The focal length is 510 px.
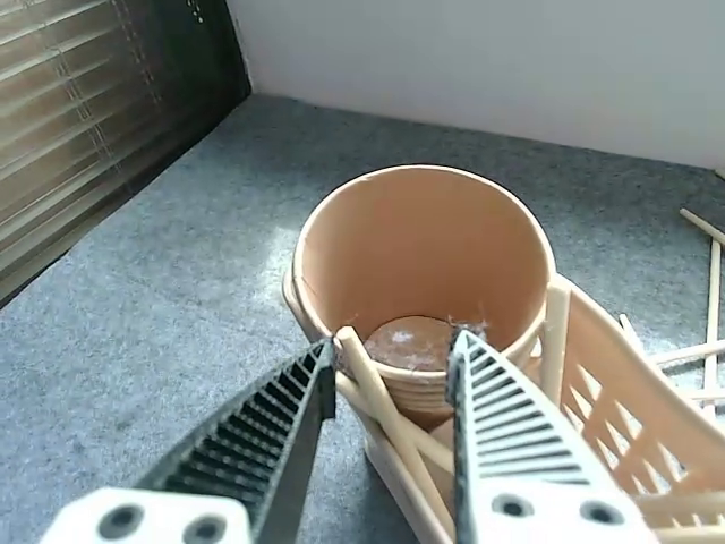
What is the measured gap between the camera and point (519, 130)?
563 millimetres

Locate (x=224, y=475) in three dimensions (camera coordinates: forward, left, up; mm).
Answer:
(87, 23, -35)

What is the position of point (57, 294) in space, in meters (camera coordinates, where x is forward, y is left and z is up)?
(0.443, 0.263, -0.020)

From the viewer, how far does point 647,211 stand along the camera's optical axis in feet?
1.470

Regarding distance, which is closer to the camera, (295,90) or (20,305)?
(20,305)

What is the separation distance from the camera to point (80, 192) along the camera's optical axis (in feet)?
1.802

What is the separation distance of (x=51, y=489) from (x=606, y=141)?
56.6 centimetres

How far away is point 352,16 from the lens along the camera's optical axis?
1.835 feet

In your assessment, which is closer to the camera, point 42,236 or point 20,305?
point 20,305

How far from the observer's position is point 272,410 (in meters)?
0.106

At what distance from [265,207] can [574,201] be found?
0.286 meters

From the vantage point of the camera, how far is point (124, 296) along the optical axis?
1.422 ft

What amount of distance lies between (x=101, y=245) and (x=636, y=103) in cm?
52.1

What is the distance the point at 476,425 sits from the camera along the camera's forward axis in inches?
3.77

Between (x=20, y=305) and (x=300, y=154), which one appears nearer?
(x=20, y=305)

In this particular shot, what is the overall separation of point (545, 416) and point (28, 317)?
45.7cm

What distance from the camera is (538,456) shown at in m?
0.088
